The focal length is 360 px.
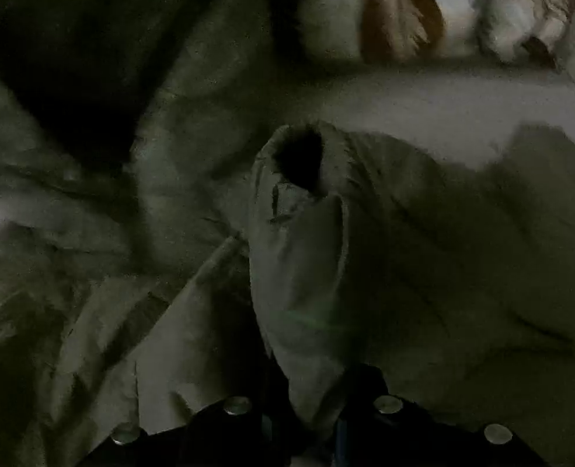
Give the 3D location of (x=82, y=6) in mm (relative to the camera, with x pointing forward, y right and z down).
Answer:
(208, -166, -182)

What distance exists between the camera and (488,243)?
0.215 m

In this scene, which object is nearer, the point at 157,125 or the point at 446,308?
the point at 446,308

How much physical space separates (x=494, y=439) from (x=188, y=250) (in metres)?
0.202

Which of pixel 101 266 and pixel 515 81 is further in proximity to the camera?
pixel 515 81

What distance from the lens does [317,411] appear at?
8.0 cm

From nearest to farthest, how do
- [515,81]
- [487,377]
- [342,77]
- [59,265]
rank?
[487,377] < [59,265] < [342,77] < [515,81]

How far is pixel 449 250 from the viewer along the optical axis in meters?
0.219

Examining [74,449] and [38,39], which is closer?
[74,449]

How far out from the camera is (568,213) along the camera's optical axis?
0.202m

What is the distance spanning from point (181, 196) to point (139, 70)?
0.118 m

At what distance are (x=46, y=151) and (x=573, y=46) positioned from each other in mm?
775

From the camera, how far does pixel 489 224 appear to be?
0.221m

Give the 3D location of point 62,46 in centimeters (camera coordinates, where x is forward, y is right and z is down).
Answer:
(21.6, -18.2, -15.0)

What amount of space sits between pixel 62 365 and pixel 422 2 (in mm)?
480

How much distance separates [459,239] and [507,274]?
42mm

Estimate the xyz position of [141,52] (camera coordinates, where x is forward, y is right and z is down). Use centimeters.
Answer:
(24.8, -12.0, -14.8)

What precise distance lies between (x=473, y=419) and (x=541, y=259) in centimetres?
11.8

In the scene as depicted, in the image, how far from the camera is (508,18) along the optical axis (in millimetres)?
356

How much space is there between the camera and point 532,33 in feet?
1.198

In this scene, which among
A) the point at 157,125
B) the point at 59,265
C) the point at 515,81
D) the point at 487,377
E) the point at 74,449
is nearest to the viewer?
the point at 74,449

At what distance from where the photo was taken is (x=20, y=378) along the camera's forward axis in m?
0.161

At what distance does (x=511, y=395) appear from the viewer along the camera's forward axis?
0.169 meters
